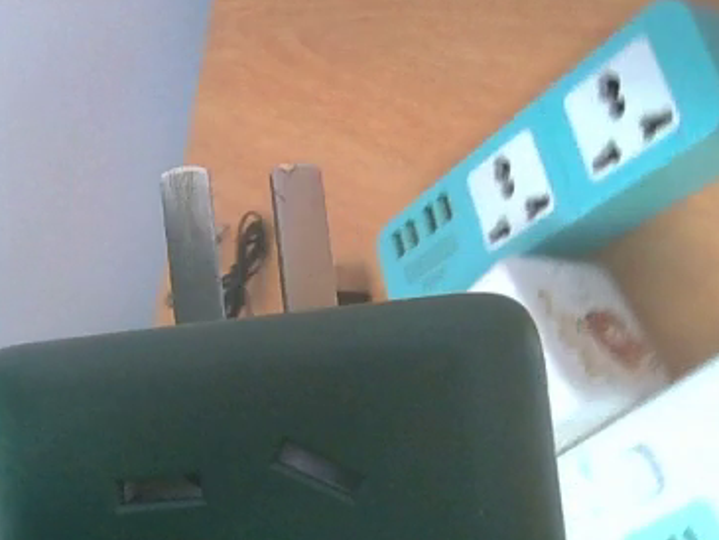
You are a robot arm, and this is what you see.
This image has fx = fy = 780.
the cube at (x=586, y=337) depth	25.2 cm.
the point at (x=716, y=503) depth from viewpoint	22.1 cm.
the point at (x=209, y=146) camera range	56.8 cm.
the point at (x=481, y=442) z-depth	6.9 cm.
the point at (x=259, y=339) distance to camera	7.1 cm.
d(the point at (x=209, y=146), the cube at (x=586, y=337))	38.1 cm.
